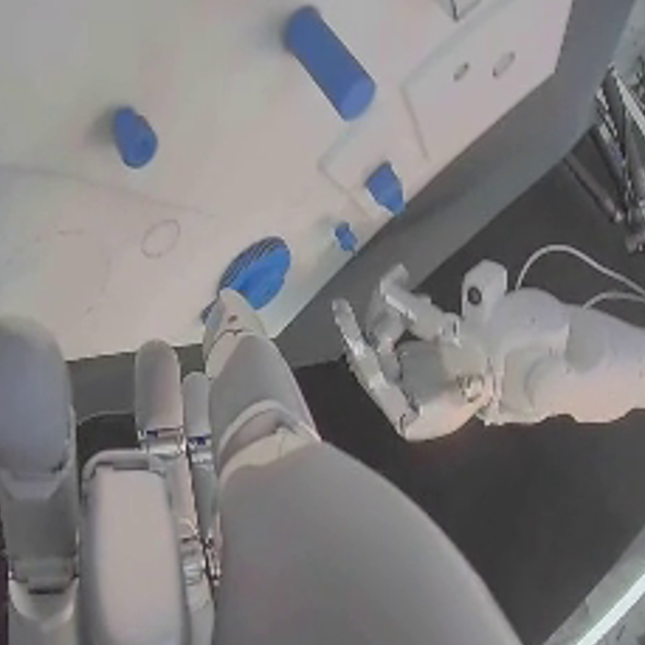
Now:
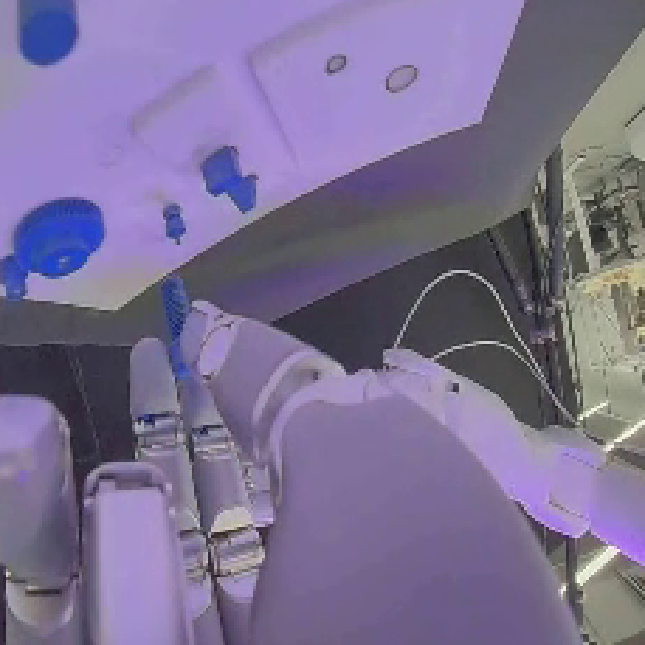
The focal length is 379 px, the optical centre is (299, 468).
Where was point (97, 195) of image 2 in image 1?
[284, 231]
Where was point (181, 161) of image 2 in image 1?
[352, 184]
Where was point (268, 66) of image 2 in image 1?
[416, 88]
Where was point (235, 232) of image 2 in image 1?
[379, 229]
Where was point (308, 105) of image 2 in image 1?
[440, 111]
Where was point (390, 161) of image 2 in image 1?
[490, 133]
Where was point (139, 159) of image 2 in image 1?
[319, 191]
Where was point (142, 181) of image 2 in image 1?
[318, 210]
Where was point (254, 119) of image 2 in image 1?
[404, 134]
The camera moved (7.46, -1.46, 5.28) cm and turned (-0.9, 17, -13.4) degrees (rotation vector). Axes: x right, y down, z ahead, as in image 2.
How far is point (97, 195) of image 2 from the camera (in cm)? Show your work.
Match in image 1: (284, 231)
Lens distortion: too large to triangulate
Depth ≈ 19.5 cm
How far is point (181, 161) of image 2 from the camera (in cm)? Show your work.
Match in image 1: (352, 184)
Lens distortion: too large to triangulate
Depth ≈ 19.5 cm
